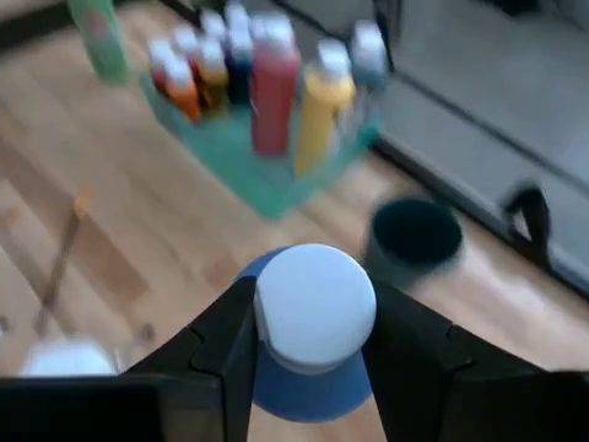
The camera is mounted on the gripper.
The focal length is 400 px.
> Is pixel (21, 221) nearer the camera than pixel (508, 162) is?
Yes.
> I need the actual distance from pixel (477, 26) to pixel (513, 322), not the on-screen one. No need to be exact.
2.5 metres.
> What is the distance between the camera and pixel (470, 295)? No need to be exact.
0.4 metres.
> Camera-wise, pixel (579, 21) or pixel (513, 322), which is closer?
Pixel (513, 322).
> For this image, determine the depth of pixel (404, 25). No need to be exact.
2.3 metres.
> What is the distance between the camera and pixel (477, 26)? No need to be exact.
2.4 metres.
